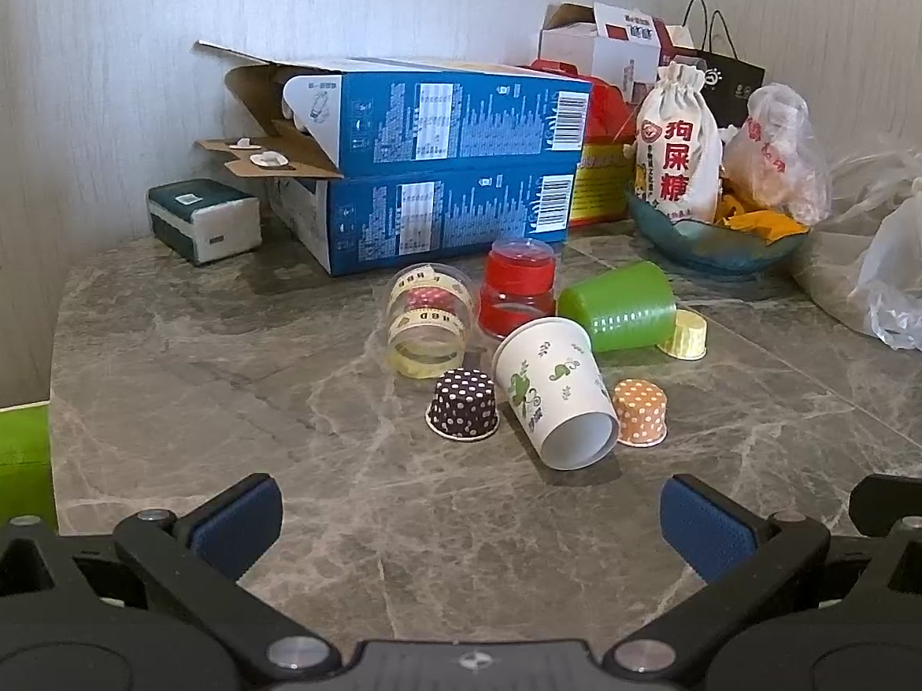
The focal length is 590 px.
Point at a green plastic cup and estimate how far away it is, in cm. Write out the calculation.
Pixel: (617, 307)
Edges: (606, 272), (631, 350)
Apparent size = √((631 - 606)² + (350 - 272)²) = 82 px
Real size ≈ 6.7 cm
Distance from the camera = focal length × real size / apparent size = 590 × 6.7 / 82 = 48.2 cm
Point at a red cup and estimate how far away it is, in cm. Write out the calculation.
Pixel: (517, 287)
Edges: (482, 286), (554, 290)
Apparent size = √((554 - 482)² + (290 - 286)²) = 72 px
Real size ≈ 6.0 cm
Distance from the camera = focal length × real size / apparent size = 590 × 6.0 / 72 = 49.2 cm
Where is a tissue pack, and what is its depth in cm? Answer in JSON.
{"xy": [201, 220], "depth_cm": 56.7}
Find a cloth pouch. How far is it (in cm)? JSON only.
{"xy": [679, 153], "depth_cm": 60.9}
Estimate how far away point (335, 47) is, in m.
0.70
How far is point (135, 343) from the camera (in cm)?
44.6
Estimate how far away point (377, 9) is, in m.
0.71
